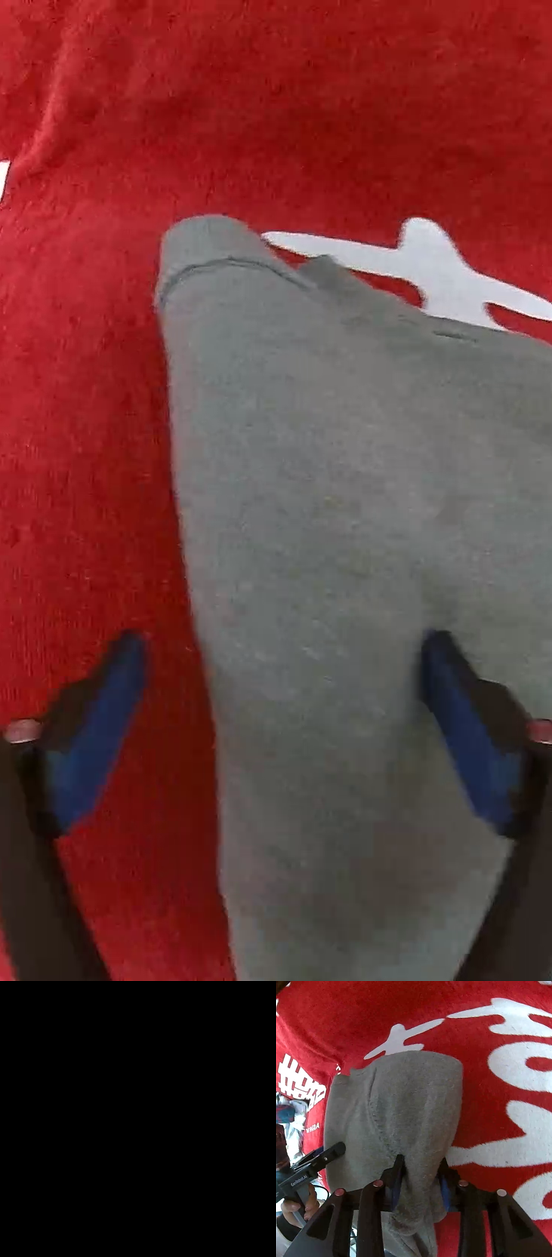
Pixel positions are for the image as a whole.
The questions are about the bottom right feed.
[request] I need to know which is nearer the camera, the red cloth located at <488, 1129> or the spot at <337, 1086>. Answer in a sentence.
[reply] Measured from the camera, the closer of the red cloth located at <488, 1129> and the spot at <337, 1086> is the red cloth located at <488, 1129>.
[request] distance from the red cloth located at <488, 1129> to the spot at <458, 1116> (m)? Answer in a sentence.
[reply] The spot at <458, 1116> lies at a distance from the red cloth located at <488, 1129> of about 0.034 m.
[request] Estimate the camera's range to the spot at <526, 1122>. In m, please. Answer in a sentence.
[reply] The distance from the camera to the spot at <526, 1122> is 0.086 m.
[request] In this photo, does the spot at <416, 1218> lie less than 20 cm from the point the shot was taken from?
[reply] Yes
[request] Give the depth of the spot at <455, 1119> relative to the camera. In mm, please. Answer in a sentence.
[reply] The camera sees the spot at <455, 1119> at a depth of 107 mm.
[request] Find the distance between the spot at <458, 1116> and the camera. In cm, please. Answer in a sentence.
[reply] Relative to the camera, the spot at <458, 1116> sits at a depth of 10.8 cm.
